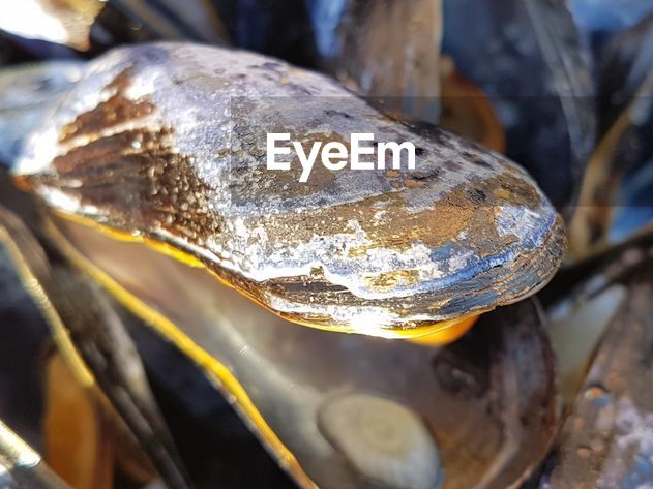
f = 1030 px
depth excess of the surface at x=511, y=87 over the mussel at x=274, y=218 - 0.036 m
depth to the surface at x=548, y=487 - 0.118 m
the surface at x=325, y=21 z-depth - 0.145 m
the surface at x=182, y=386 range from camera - 0.139 m
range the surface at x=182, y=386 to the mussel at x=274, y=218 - 0.044 m
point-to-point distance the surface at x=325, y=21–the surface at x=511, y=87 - 0.028 m
